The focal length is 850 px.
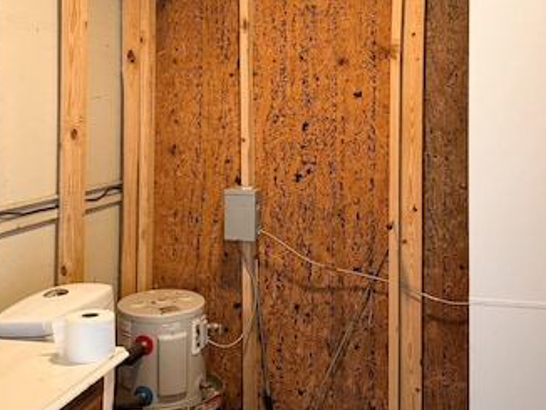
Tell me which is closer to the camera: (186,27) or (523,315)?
(523,315)

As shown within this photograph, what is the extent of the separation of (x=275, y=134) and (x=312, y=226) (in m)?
0.44

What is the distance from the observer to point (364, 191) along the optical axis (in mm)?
3750

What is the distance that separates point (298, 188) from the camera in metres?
3.79

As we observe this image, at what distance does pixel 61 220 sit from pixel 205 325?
78cm

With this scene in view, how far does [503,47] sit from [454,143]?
86 cm

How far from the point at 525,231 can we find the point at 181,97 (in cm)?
166

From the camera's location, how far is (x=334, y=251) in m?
3.80

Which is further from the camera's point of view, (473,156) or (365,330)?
(365,330)

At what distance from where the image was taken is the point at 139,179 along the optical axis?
149 inches

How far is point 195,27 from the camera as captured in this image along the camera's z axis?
3811mm

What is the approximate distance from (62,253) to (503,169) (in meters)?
1.56

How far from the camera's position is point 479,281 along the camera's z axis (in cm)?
293

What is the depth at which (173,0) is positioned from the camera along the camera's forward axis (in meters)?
3.82

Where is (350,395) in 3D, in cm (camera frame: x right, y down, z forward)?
(33, 83, 386)

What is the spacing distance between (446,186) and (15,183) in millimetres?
1815

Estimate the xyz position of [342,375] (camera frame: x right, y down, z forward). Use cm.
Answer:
(30, 74, 386)

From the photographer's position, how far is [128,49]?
3.69 m

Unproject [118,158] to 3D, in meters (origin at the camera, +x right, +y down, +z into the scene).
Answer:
(-0.68, -0.21, 3.71)

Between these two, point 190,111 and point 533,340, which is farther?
point 190,111

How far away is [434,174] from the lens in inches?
146
